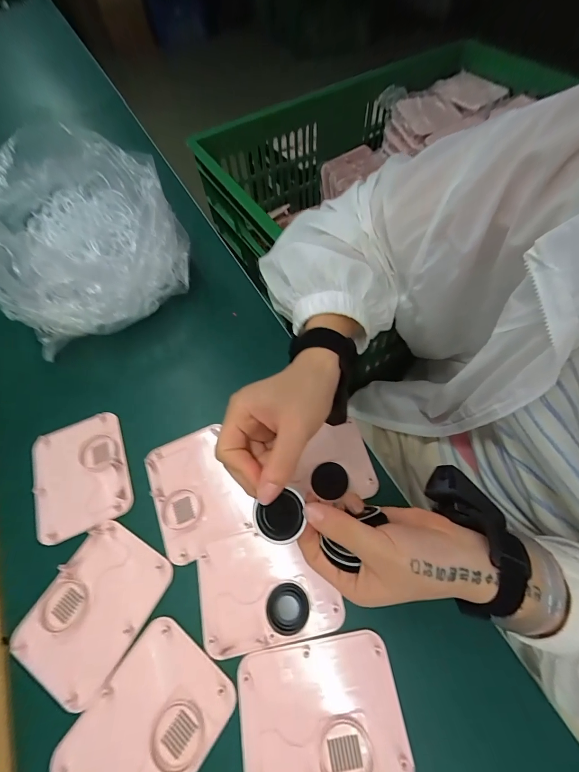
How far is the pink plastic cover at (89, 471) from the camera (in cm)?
36.1
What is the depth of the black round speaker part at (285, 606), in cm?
29.3
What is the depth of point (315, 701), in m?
0.257
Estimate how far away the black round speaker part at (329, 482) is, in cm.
34.6
